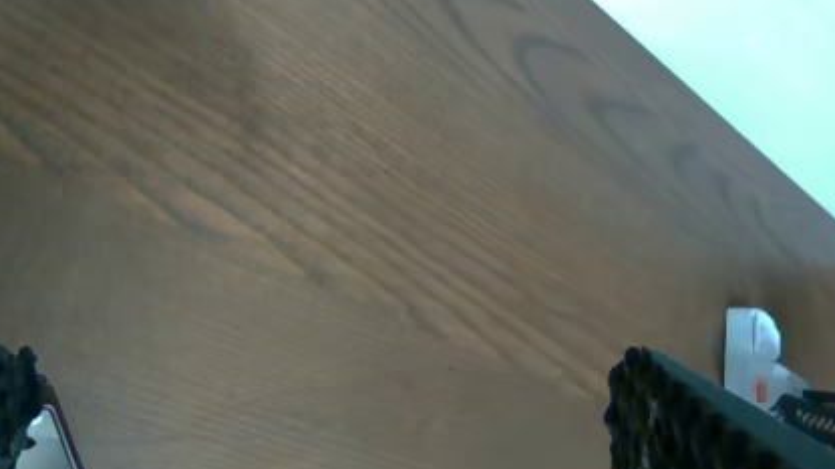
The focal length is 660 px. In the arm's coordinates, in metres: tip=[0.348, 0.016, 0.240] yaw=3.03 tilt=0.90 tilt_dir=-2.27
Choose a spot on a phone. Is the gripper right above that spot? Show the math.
Phone: pixel (59, 465)
Going straight down, the gripper lands at: (3, 339)
Error right in the image ≈ 0.030 m
Error up in the image ≈ -0.056 m
Image right, in the arm's axes = (cos(yaw), sin(yaw)) = (cos(3.03), sin(3.03)) = (-0.994, 0.111)
Image up, in the arm's axes = (-sin(yaw), cos(yaw)) = (-0.111, -0.994)
Move = error right × image right + error up × image up = 0.030 × (-0.994, 0.111) + (-0.056) × (-0.111, -0.994) = (-0.024, 0.059) m
Goal = tip + move = (0.348, 0.016) + (-0.024, 0.059) = (0.324, 0.075) m
Length of the move = √((-0.024)² + 0.059²) = 0.064 m
Lined up (within 0.02 m)? 0.064 ≥ 0.02, so no
